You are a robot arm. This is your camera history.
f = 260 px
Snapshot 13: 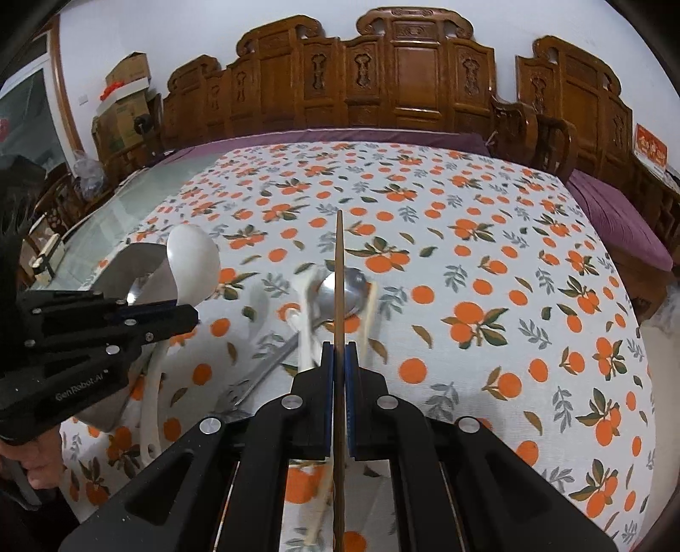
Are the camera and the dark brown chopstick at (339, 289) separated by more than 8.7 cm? Yes
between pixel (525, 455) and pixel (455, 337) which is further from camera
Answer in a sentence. I'd go with pixel (455, 337).
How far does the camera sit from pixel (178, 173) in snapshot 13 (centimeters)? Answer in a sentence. It's 60.6 cm away.
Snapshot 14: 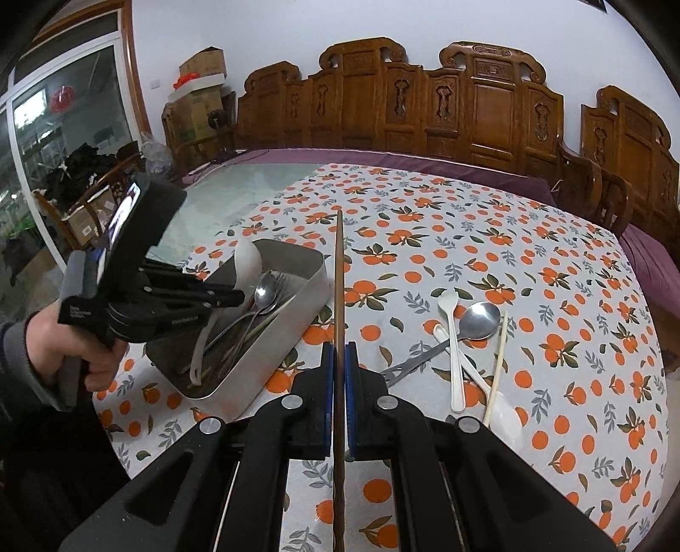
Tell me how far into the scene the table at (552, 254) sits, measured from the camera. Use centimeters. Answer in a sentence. Its depth is about 33.1 cm.
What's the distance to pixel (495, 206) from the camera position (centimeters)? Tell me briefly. About 46.0 cm from the camera.
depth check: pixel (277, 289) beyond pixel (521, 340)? Yes
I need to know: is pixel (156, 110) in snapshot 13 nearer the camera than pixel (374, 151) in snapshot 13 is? No
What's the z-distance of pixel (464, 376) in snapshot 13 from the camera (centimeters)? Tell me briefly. Around 17.0 cm.
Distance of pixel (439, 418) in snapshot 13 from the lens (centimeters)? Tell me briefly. Somewhere near 15.2 cm.
